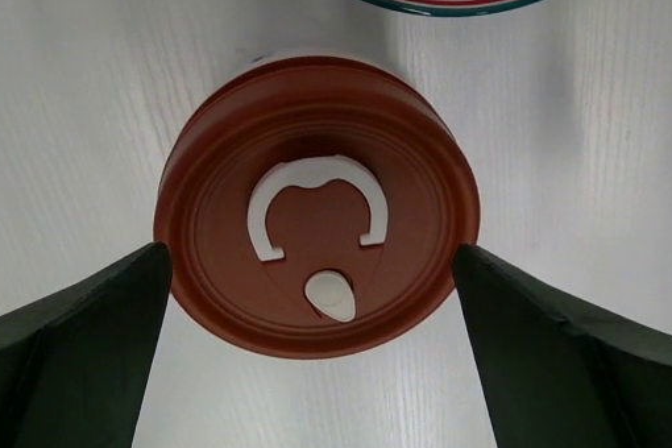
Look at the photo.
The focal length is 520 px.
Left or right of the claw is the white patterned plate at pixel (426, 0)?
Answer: I'd say right.
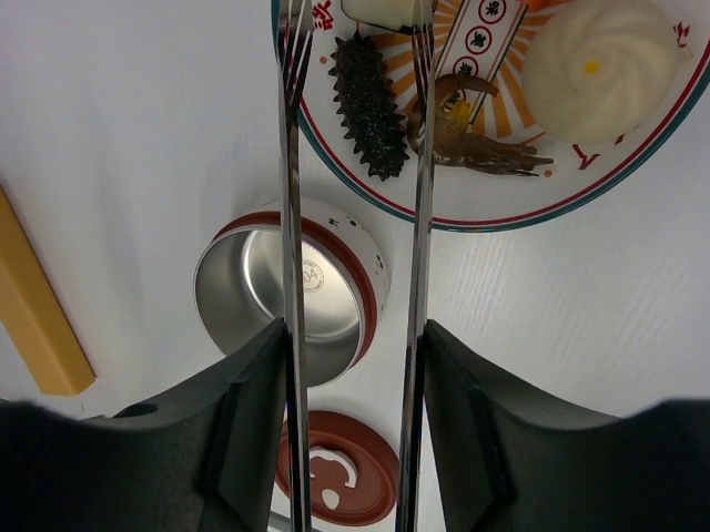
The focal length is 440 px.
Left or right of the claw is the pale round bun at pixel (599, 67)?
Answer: I'd say right.
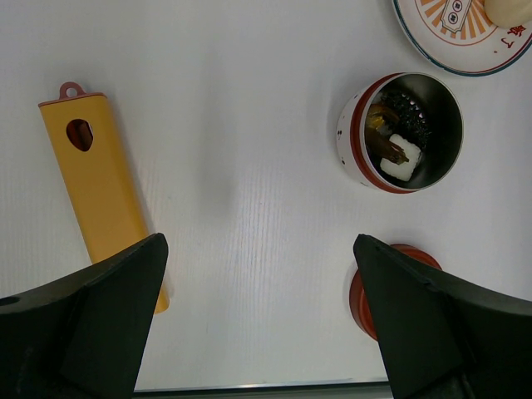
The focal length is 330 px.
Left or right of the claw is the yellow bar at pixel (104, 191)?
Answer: I'd say left.
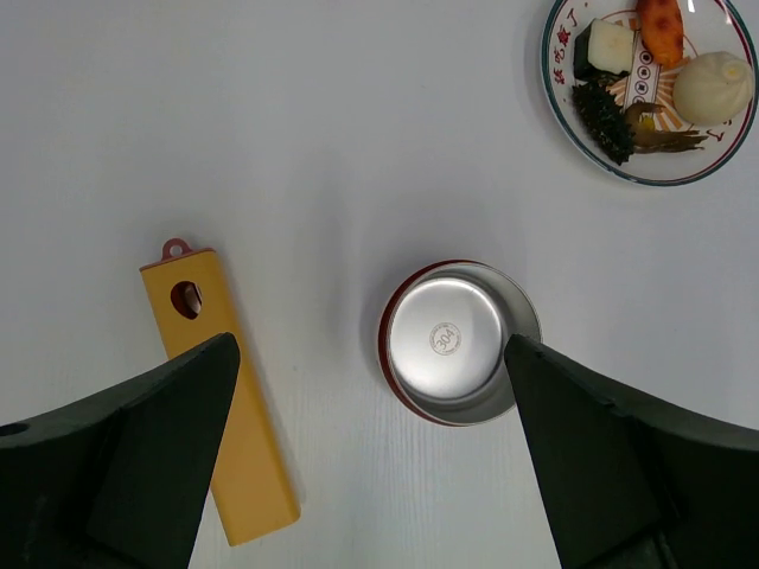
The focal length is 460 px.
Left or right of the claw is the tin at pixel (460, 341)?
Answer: I'd say right.
